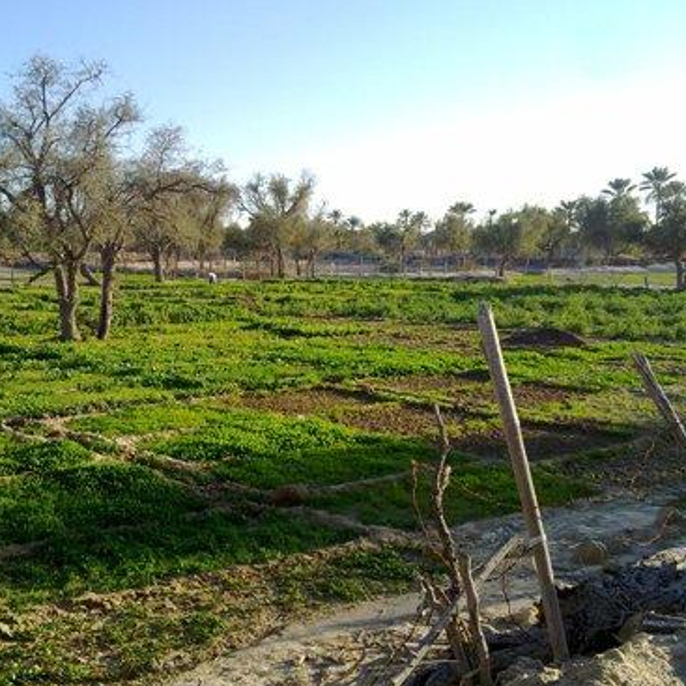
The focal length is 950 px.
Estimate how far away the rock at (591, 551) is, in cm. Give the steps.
Edge pixels: (573, 552), (608, 552)
Physical size ≈ 34.9 cm
Apparent size = 608 − 573 = 35 px
Distance = focal length × physical size / apparent size = 950 × 34.9 / 35 = 947.3 cm
